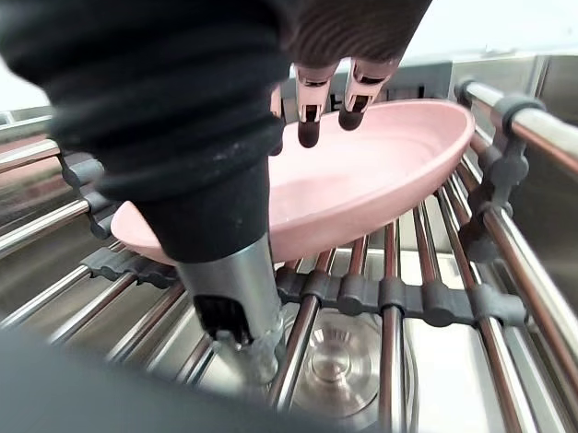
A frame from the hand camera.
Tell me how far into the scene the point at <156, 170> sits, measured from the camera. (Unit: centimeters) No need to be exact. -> 5 centimeters
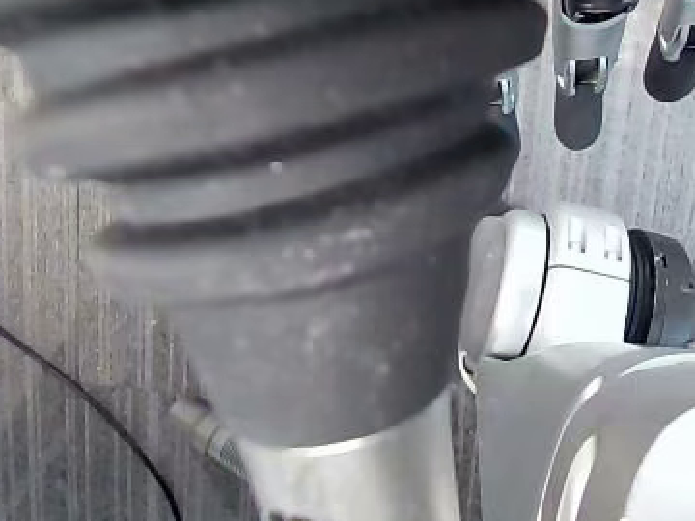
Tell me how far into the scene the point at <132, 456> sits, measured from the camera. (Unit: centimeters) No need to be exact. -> 71 centimeters
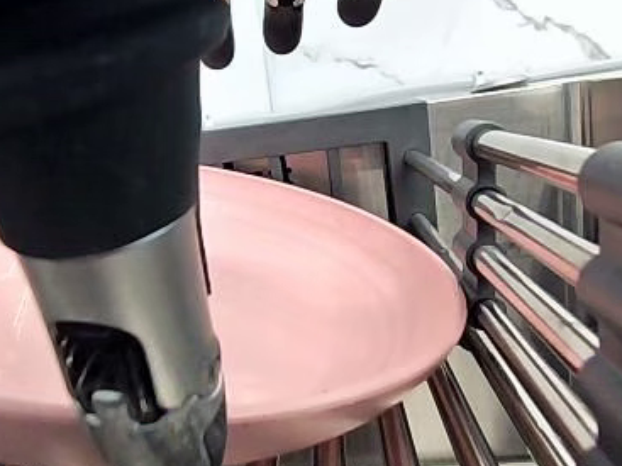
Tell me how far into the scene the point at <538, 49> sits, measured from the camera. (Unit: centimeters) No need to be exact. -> 40 centimeters
